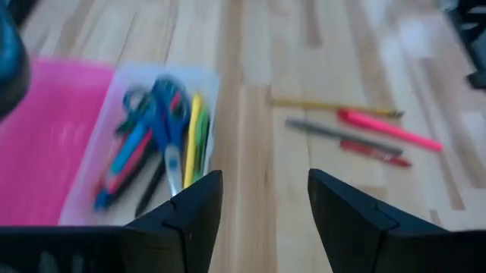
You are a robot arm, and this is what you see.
**Question:** Which lateral direction in the image, right or left, should the red pen seen at x=357, y=147 be shifted to align with the gripper?
**Answer:** left

**Question:** With the gripper camera fixed, should the pink highlighter seen at x=351, y=117 be shifted right or left to centre it horizontally?
**Answer:** left

**Question:** With respect to the yellow pencil seen at x=277, y=101, is the pink highlighter seen at x=351, y=117 on the right or the left as seen in the photo?
**Answer:** right

